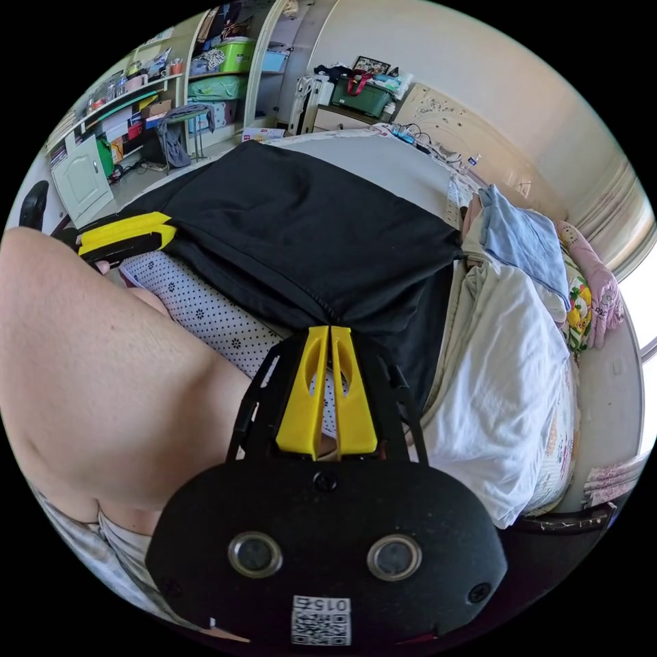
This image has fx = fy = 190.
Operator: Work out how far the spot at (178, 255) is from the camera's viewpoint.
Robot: Roughly 11.3 in
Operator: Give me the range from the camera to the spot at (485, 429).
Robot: Roughly 10.9 in
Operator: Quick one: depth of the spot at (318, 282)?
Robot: Roughly 12.9 in
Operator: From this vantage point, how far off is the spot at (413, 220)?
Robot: Roughly 19.6 in
